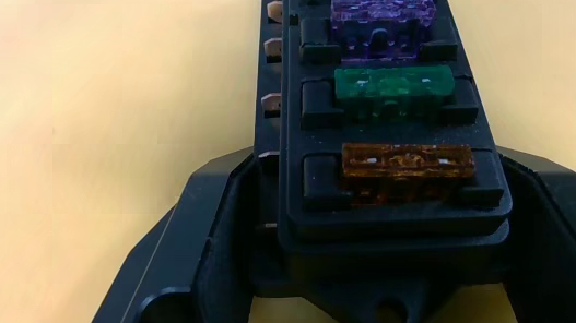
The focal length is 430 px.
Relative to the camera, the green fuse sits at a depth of 8 cm.
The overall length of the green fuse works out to 2 cm.
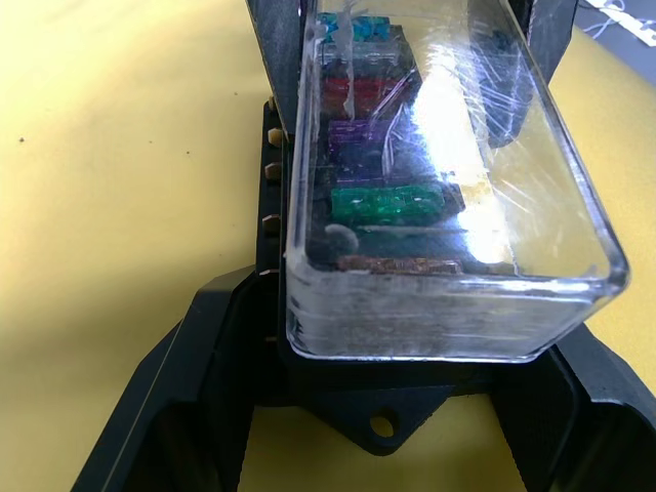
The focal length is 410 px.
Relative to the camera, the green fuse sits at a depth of 6 cm.
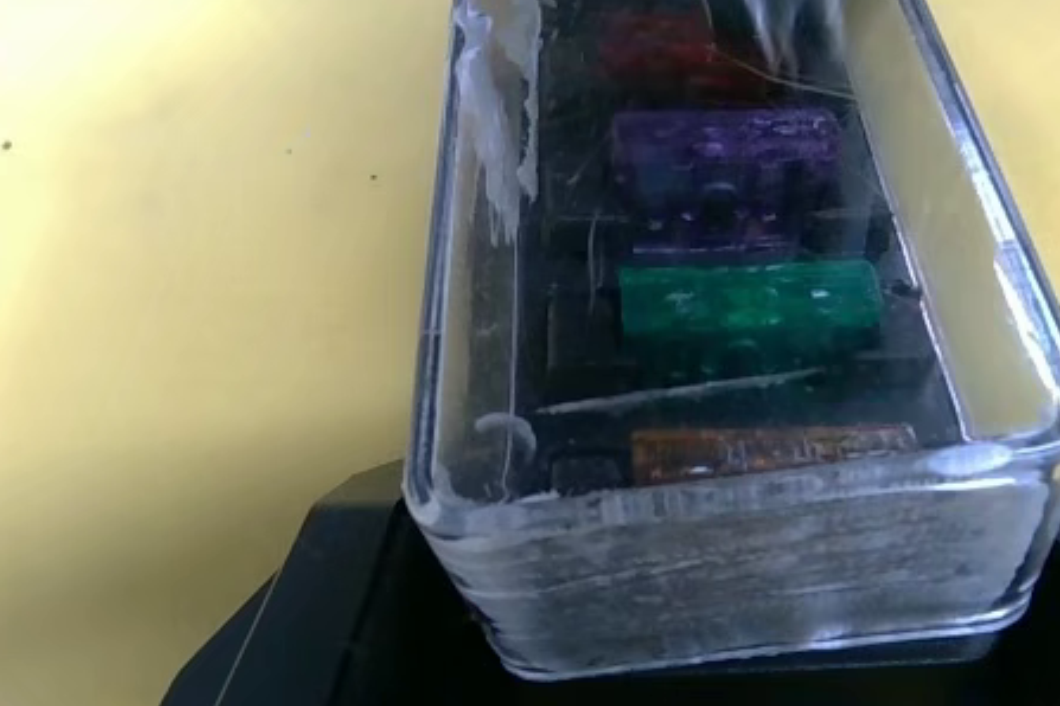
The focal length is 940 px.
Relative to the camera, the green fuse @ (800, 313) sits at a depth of 7 cm.
